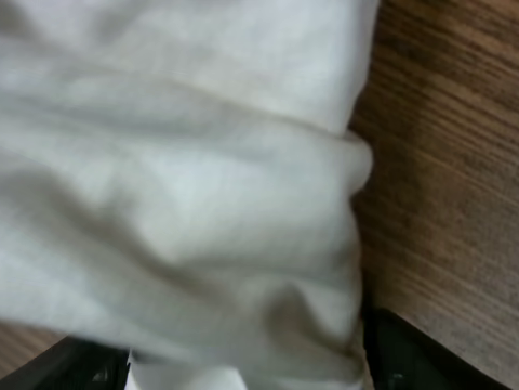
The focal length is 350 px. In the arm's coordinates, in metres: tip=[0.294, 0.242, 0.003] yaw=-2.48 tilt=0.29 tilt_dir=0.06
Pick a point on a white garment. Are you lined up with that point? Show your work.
White garment: at (142, 163)
Going straight down, the gripper lands at: (267, 292)
Error right in the picture ≈ -0.023 m
Error up in the picture ≈ 0.045 m
Picture right, in the arm's axes = (cos(yaw), sin(yaw)) = (cos(-2.48), sin(-2.48)) = (-0.789, -0.614)
Picture up, in the arm's axes = (-sin(yaw), cos(yaw)) = (0.614, -0.789)
Move = error right × picture right + error up × picture up = -0.023 × (-0.789, -0.614) + 0.045 × (0.614, -0.789) = (0.046, -0.021) m
Target = tip + move = (0.294, 0.242) + (0.046, -0.021) = (0.340, 0.221) m
Length of the move = √(0.046² + (-0.021)²) = 0.051 m
Lined up (within 0.02 m)? 0.051 ≥ 0.02, so no
